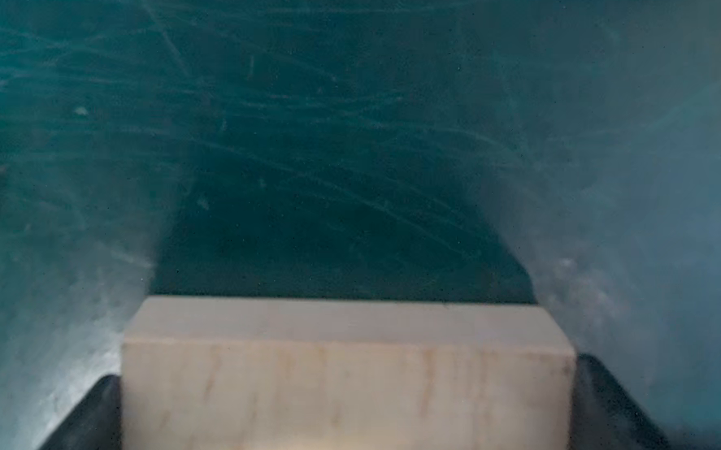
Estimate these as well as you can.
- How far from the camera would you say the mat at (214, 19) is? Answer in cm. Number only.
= 9.1
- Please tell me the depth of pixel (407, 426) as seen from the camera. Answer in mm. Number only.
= 98
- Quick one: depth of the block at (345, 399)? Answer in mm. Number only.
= 96
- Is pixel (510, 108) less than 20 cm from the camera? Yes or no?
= yes
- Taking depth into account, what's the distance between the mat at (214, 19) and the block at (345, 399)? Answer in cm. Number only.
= 6.3
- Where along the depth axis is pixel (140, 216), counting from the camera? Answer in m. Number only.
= 0.102
